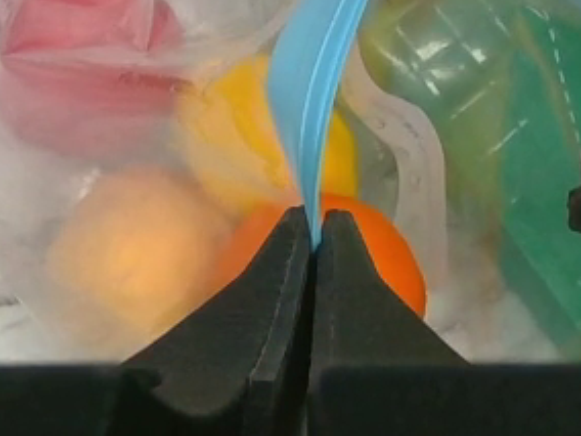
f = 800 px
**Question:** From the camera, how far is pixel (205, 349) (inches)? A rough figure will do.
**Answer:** around 3in

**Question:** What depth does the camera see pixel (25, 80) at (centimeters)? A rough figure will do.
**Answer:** around 33cm

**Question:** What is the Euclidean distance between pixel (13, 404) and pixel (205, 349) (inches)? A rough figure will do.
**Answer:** around 2in

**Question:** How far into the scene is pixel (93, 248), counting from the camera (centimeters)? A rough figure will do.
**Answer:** around 30cm

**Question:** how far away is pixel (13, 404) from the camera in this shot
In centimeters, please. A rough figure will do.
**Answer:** around 3cm

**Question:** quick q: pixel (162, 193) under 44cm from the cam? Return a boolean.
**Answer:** true

